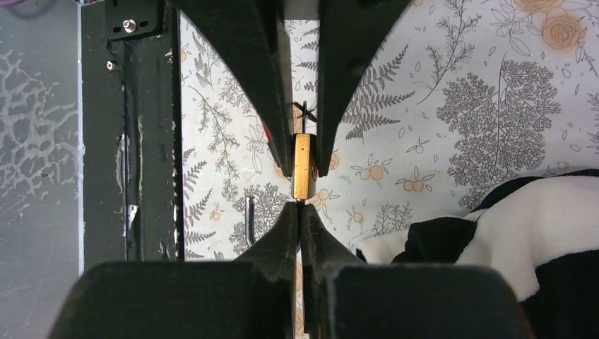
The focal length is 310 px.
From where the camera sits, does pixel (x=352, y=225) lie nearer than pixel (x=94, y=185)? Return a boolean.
true
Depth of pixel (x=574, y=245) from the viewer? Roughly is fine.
170 mm
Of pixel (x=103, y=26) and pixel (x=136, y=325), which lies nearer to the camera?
pixel (x=136, y=325)
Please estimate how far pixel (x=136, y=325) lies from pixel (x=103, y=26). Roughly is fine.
424 mm
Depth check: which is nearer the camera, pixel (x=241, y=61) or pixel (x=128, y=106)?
pixel (x=241, y=61)
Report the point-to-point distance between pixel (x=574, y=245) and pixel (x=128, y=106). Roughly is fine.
401 mm
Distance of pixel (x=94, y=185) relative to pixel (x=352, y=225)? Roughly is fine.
289 mm
